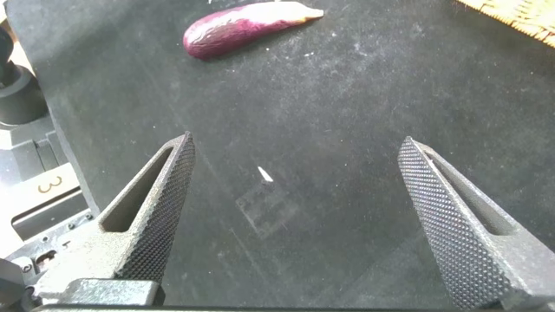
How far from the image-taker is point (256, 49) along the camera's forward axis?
35.1 centimetres

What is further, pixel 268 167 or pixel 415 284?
pixel 268 167

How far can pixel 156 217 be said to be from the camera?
9.3cm

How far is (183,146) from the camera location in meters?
0.12

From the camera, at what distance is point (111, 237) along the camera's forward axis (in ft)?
0.27

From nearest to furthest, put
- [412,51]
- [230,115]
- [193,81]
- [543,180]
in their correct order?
[543,180]
[412,51]
[230,115]
[193,81]

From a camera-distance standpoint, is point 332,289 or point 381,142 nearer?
point 332,289

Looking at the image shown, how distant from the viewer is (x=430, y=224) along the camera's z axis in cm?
10.7

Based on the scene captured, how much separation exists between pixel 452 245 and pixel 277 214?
0.20m

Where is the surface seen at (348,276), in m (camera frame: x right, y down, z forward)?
(0.063, 0.103, 0.244)

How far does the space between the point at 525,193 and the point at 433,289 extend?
4.21 inches

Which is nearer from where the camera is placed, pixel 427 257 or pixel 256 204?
pixel 427 257

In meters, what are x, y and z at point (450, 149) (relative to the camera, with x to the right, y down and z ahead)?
(0.156, -0.008, 0.250)

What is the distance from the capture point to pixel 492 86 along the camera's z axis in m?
0.26

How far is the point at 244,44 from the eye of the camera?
13.86 inches

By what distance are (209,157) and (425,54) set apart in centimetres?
25.4

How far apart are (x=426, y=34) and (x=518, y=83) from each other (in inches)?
3.78

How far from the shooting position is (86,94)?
0.42 metres

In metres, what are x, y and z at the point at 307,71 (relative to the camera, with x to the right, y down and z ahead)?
(0.036, -0.099, 0.320)

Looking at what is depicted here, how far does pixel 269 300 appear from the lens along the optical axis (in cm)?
25.8

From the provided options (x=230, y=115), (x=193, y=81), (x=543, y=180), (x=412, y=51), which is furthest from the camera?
(x=193, y=81)

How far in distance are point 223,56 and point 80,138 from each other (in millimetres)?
237

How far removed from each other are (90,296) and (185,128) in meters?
0.30
